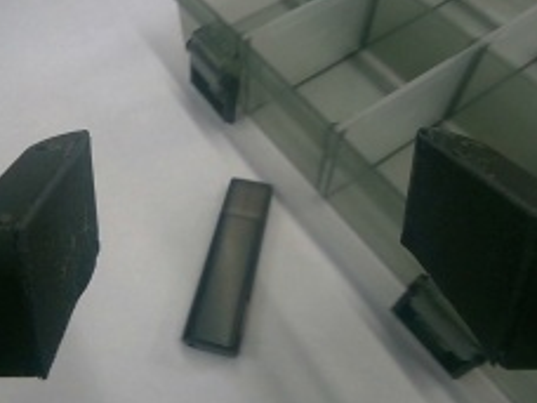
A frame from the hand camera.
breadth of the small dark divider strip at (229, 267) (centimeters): 1.6
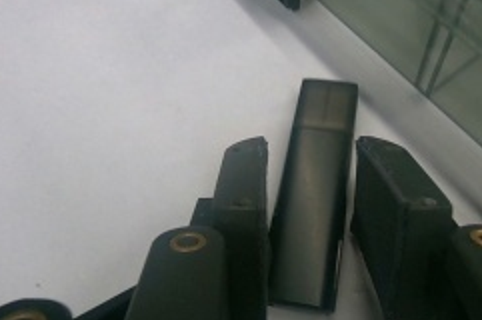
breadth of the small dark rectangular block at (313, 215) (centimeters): 1.5
